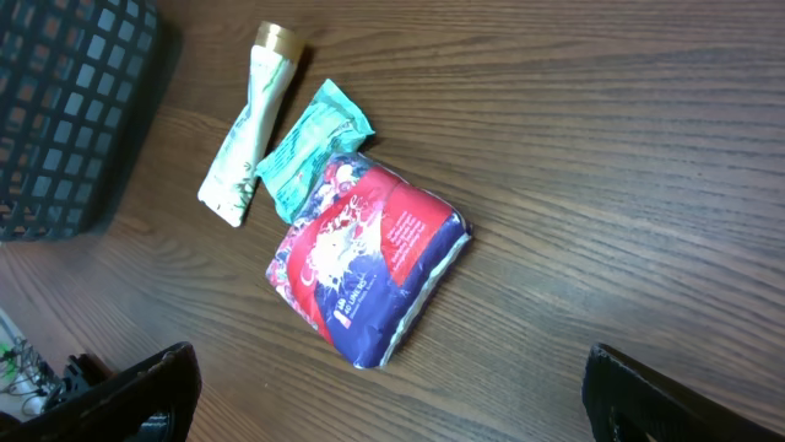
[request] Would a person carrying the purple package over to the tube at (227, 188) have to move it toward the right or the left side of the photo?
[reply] left
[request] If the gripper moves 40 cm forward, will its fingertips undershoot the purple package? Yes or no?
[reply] no
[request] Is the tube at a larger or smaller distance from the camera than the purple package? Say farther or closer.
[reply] farther
